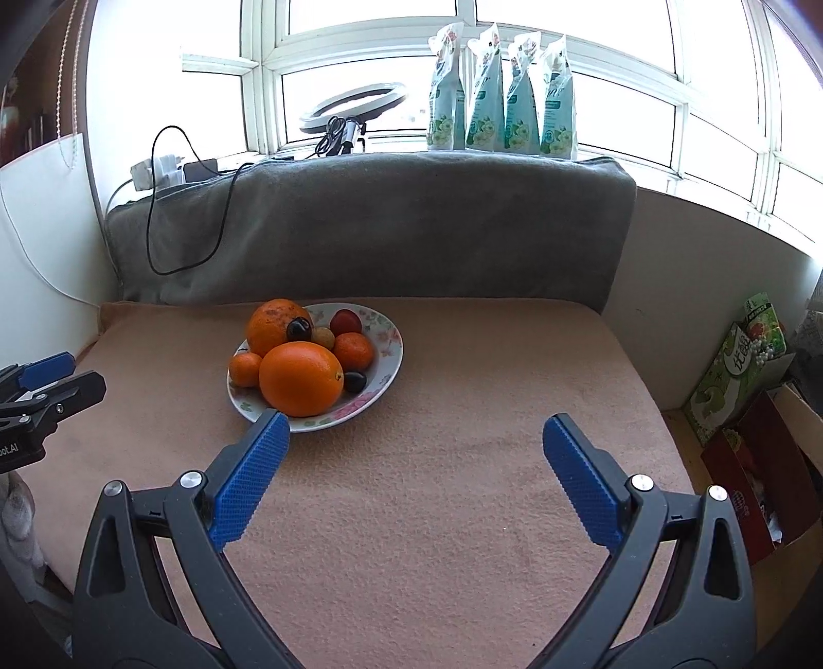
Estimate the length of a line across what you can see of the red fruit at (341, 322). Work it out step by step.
True size ≈ 3.3 cm
Endpoints: (329, 324), (360, 320)
Size in pixels = sqrt((360 - 329)^2 + (324 - 320)^2) = 31 px
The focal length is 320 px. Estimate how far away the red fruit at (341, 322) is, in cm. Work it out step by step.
Depth = focal length * true size / size in pixels = 320 * 3.3 / 31 = 34.1 cm
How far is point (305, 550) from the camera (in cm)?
16.6
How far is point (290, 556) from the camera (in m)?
0.160
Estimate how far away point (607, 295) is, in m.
0.373
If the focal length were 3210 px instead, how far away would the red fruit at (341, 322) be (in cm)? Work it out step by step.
Depth = focal length * true size / size in pixels = 3210 * 3.3 / 31 = 341.7 cm
